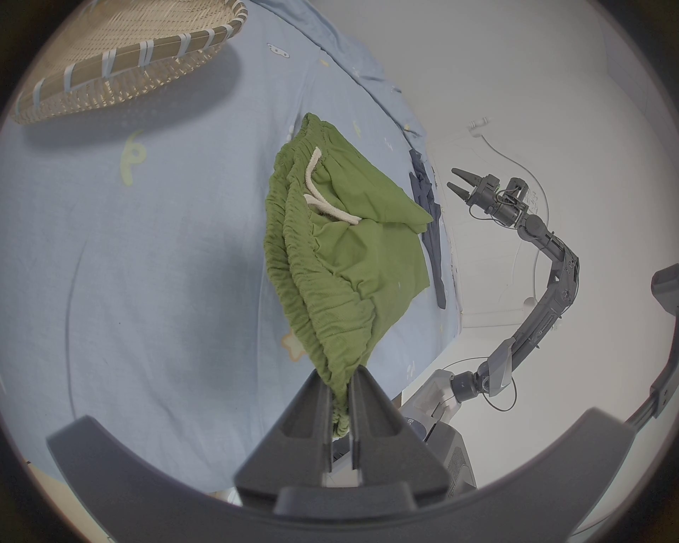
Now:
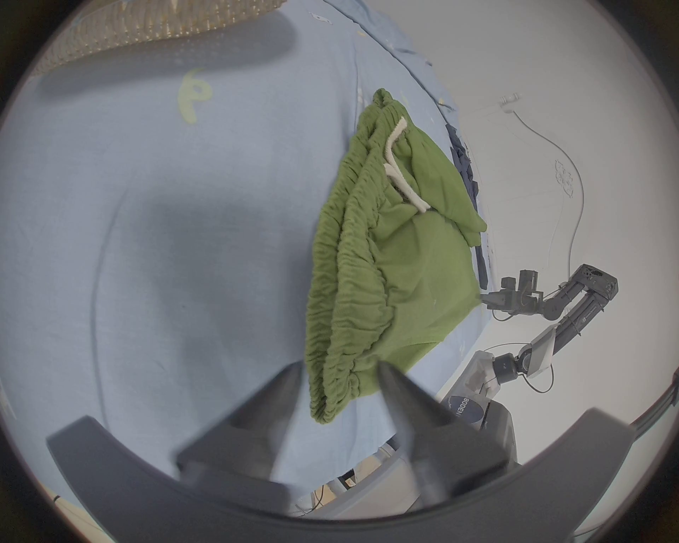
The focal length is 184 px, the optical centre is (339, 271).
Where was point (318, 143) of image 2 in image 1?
[233, 191]
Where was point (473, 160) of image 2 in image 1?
[439, 184]
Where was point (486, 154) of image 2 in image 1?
[452, 178]
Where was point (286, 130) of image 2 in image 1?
[204, 183]
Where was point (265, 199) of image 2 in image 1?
[178, 246]
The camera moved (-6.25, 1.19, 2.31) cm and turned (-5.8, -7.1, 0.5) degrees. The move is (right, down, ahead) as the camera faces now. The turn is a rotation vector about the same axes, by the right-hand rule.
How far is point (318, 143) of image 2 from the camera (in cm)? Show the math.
In image 1: (233, 191)
Lens distortion: too large to triangulate
Depth ≈ 12.3 cm
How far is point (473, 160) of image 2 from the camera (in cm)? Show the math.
In image 1: (439, 184)
Lens distortion: too large to triangulate
Depth ≈ 90.7 cm
